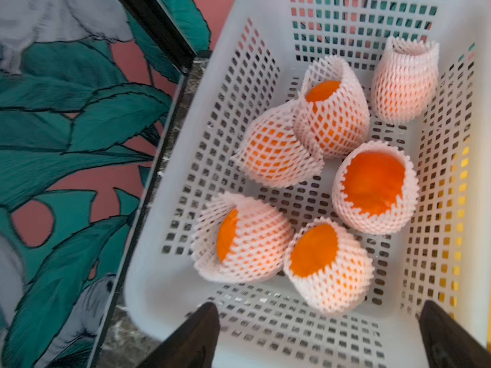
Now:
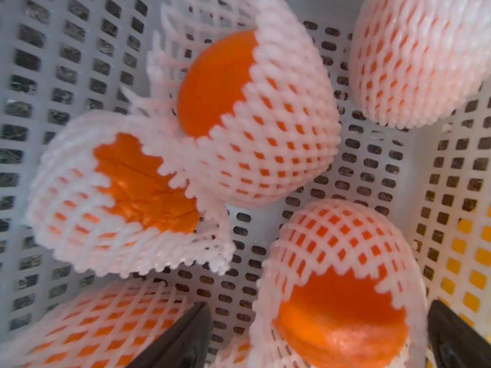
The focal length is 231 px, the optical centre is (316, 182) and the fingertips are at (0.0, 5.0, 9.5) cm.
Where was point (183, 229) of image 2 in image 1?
[306, 146]
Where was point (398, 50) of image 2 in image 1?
[390, 80]
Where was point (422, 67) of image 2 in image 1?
[400, 84]
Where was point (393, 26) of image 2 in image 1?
[387, 72]
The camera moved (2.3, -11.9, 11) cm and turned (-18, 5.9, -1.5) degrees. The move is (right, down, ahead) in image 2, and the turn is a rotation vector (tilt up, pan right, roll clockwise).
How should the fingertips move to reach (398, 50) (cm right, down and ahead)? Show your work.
Same point in image 1: (390, 80)
Lens distortion: small, but non-square pixels can throw off triangulation
Depth: about 9.3 cm
Right of the camera: about 3.3 cm
Down from the camera: about -5.0 cm
From the fingertips = (right, down, depth) - fingertips = (3.3, -5.0, 9.3) - (0.0, 5.0, 9.5) = (3.3, -10.0, -0.2) cm
Between the fingers? no
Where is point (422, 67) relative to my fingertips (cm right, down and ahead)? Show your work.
Same point in image 1: (400, 84)
Lens distortion: small, but non-square pixels can throw off triangulation
Depth: about 9.3 cm
Right of the camera: about 4.3 cm
Down from the camera: about -4.4 cm
From the fingertips = (right, down, depth) - fingertips = (4.3, -4.4, 9.3) - (0.0, 5.0, 9.5) = (4.3, -9.4, -0.2) cm
Between the fingers? no
